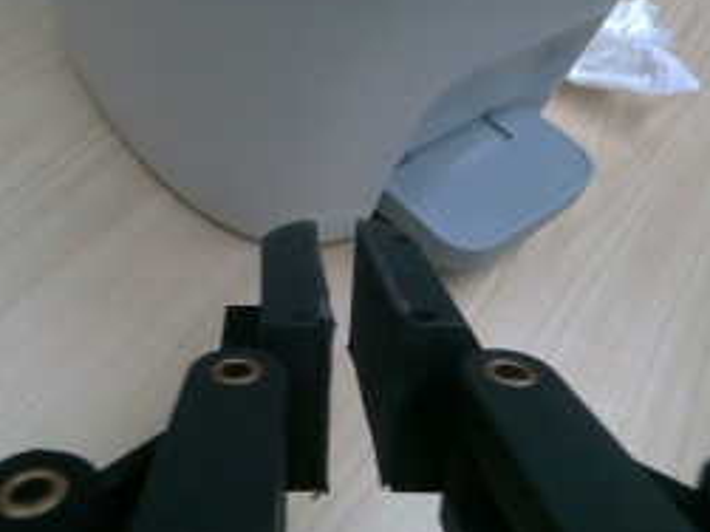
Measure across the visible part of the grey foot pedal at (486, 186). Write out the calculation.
Real size ≈ 4.1 cm
Endpoints: (451, 133), (521, 239)
Size in pixels = sqrt((521 - 451)^2 + (239 - 133)^2) = 127 px
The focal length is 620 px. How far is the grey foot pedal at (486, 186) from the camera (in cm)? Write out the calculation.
Depth = focal length * real size / size in pixels = 620 * 4.1 / 127 = 20.0 cm
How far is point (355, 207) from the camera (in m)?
0.18
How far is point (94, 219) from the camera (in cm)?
20.0
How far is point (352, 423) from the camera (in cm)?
17.2
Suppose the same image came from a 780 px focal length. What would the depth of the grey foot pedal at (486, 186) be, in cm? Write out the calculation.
Depth = focal length * real size / size in pixels = 780 * 4.1 / 127 = 25.2 cm
